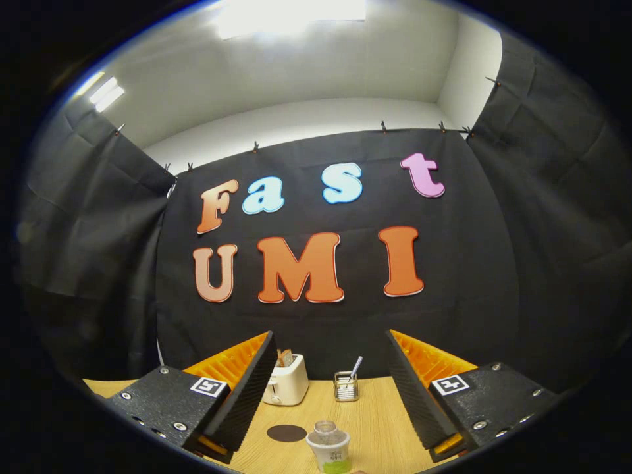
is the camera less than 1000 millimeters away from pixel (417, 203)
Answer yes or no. Yes.
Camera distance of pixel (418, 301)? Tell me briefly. Pixel (418, 301) sits 656 millimeters from the camera.
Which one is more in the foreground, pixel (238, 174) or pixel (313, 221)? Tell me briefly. Of pixel (238, 174) and pixel (313, 221), the one in front from the camera's view is pixel (313, 221).
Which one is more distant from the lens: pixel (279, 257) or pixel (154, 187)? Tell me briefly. Comparing pixel (154, 187) and pixel (279, 257), the more distant object is pixel (154, 187).
